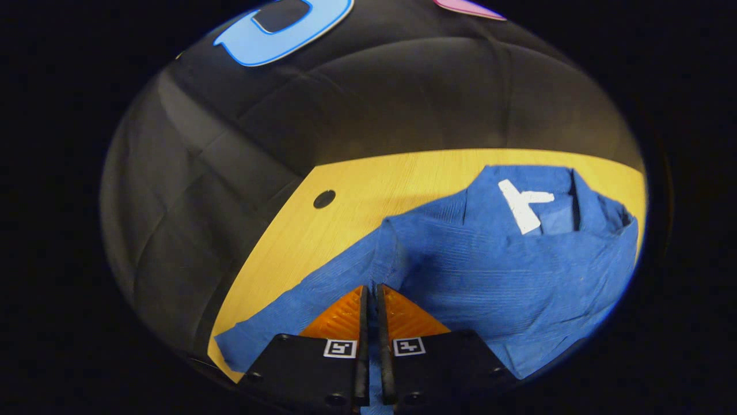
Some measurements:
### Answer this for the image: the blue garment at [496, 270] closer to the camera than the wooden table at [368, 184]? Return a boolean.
true

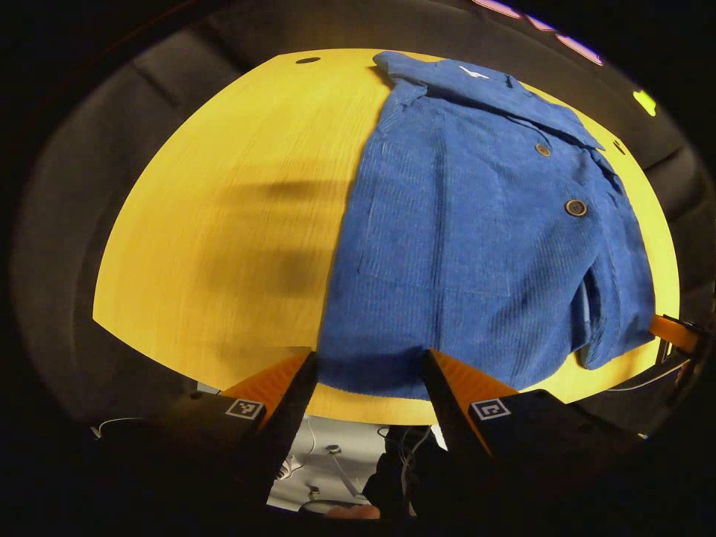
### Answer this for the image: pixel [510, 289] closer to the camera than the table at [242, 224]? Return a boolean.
true

